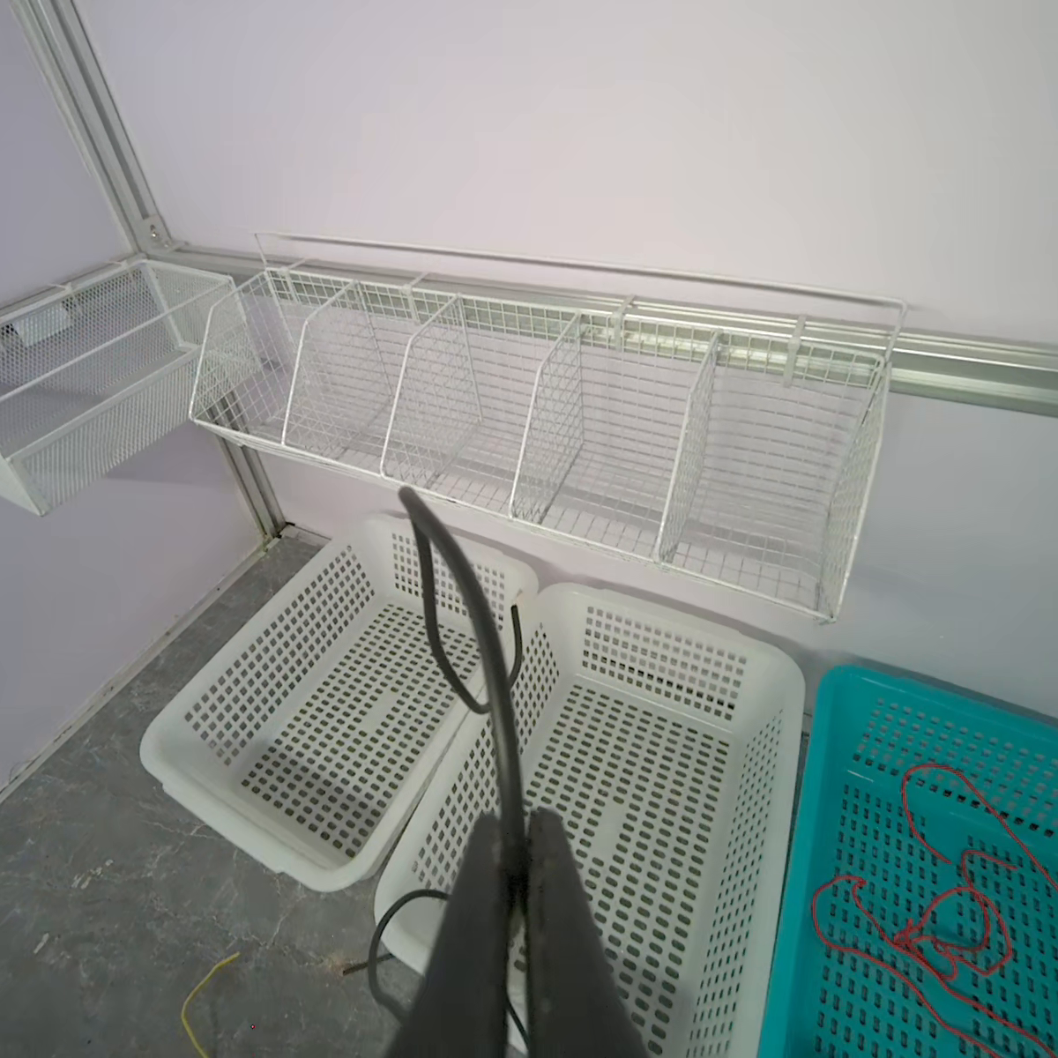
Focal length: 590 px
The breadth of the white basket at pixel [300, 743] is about 12.0 inches.
